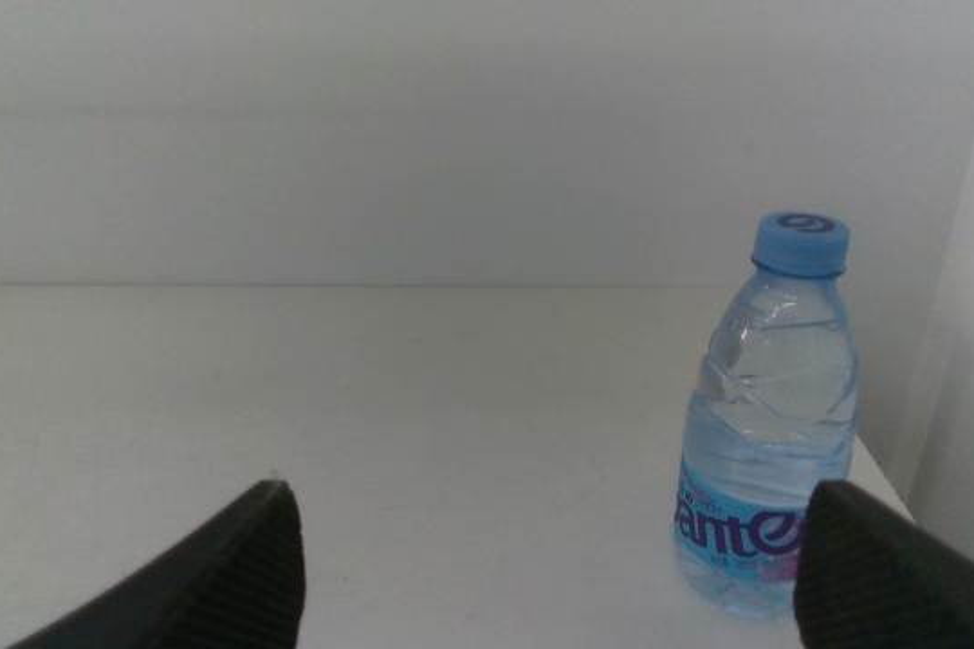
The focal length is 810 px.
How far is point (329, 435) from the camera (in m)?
0.452
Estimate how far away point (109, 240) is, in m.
0.634
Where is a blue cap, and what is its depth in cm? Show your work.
Location: (803, 240)
Opposite edges: (756, 235), (846, 253)
Size in pixels = √((846 - 756)² + (253 - 235)²) = 92 px
Real size ≈ 3.0 cm
Distance = focal length × real size / size in pixels = 810 × 3.0 / 92 = 26.4 cm
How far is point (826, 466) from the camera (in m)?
0.301
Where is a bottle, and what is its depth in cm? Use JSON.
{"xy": [771, 420], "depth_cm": 29.7}
